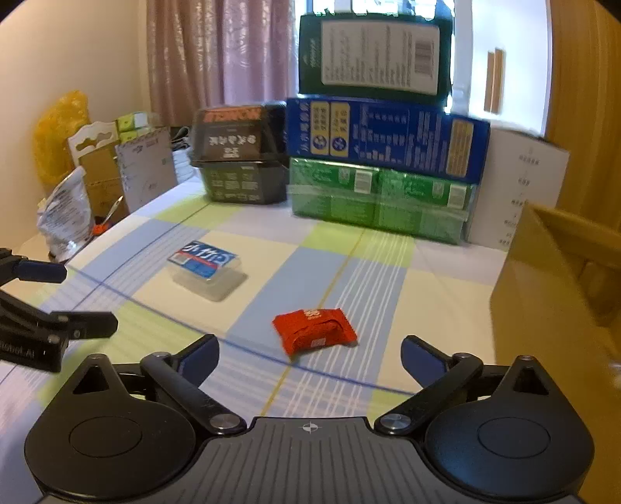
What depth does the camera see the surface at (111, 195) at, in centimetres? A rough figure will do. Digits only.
93

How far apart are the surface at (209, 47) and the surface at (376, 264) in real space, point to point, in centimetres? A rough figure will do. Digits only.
149

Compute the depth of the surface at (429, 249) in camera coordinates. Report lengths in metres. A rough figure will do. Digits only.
0.37

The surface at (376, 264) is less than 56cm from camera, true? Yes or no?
yes

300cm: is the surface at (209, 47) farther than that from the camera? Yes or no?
no

